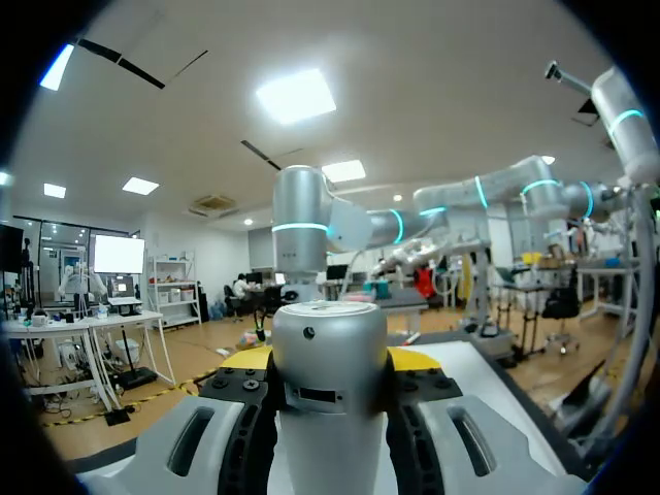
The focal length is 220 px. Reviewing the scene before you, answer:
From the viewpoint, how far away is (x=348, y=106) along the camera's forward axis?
6.146ft

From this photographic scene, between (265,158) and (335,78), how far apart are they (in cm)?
157.1

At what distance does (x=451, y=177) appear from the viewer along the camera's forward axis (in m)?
3.587

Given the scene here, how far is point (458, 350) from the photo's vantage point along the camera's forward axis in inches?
22.16

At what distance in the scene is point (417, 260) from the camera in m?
1.637

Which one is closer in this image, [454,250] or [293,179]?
[293,179]

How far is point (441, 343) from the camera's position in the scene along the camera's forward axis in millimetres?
644

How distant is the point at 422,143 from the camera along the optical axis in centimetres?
257.2

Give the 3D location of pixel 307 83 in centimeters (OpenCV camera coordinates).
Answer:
(-22.9, -144.0, 140.2)

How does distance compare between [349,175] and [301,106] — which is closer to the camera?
[301,106]

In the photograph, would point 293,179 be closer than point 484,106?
Yes

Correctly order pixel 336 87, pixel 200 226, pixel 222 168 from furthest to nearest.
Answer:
pixel 200 226, pixel 222 168, pixel 336 87

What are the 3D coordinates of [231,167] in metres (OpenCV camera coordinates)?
(-1.513, -1.279, 2.757)

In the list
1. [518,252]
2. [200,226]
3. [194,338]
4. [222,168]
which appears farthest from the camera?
[200,226]

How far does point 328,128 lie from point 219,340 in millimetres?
3506

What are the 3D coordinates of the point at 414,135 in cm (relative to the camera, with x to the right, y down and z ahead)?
(101.9, -154.6, 239.4)

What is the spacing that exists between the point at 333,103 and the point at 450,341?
82.43 inches

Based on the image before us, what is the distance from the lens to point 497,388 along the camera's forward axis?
299mm

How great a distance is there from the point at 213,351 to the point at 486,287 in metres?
3.551

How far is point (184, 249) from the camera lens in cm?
427.4

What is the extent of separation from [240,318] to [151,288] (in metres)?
2.380

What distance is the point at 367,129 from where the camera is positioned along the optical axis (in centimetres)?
228.9

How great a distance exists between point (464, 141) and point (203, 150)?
11.492 feet
